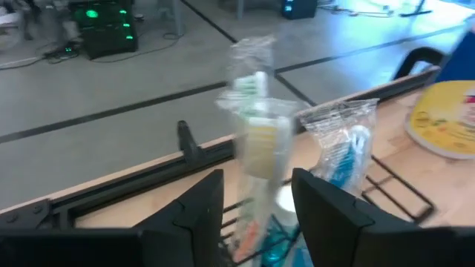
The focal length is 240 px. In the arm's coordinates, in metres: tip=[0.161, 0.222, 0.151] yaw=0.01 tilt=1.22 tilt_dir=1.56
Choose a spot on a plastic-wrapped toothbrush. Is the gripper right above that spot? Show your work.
Plastic-wrapped toothbrush: at (252, 126)
Where the gripper would land: (261, 177)
Offset right in the picture: about -0.006 m
Offset up in the picture: about 0.009 m
Picture right, in the arm's axes = (cos(yaw), sin(yaw)) = (cos(0.01), sin(0.01)) = (1.000, 0.010)
Picture up, in the arm's axes = (-sin(yaw), cos(yaw)) = (-0.010, 1.000)
Move = offset right * picture right + offset up * picture up = -0.006 * (1.000, 0.010) + 0.009 * (-0.010, 1.000) = (-0.006, 0.009) m
Target = tip + move = (0.161, 0.222) + (-0.006, 0.009) = (0.155, 0.231) m
Distance to move = sqrt((-0.006)^2 + 0.009^2) = 0.011 m
Lined up (within 0.02 m)? 0.011 < 0.02, so yes
